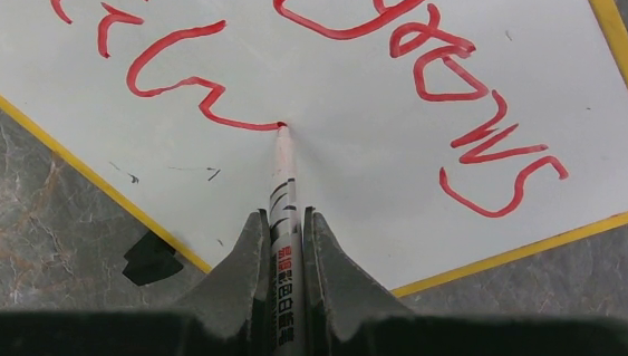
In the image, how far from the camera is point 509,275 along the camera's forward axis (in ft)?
1.337

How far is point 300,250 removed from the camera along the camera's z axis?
109 millimetres

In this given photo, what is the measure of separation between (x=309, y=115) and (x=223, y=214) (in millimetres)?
69

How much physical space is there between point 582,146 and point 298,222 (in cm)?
11.5

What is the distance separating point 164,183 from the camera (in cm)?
21.5

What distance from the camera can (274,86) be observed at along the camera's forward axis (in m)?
0.178

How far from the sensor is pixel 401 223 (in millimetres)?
213

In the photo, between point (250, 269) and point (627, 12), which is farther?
point (627, 12)

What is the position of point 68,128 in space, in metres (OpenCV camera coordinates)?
(-0.105, -0.021, 0.201)

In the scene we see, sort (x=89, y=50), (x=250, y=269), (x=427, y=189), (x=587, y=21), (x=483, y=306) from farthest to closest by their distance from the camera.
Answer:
(x=483, y=306) > (x=427, y=189) > (x=89, y=50) > (x=587, y=21) > (x=250, y=269)

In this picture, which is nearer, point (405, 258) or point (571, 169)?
point (571, 169)

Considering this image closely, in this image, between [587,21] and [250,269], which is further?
[587,21]

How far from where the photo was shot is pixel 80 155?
0.689 ft

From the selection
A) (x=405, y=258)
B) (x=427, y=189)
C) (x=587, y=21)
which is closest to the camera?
(x=587, y=21)

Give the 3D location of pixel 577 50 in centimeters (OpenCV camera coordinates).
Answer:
(8.4, -4.1, 15.6)

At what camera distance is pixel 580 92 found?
6.47 inches

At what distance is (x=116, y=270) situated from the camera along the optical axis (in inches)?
10.09

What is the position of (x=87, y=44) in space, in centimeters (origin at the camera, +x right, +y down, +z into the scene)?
(-8.5, -5.0, 17.6)

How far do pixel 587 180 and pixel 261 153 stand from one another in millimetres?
127

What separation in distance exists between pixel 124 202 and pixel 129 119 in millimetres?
49

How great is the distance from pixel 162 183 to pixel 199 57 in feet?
0.221

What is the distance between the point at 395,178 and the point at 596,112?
0.074 m

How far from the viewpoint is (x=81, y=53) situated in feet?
0.585
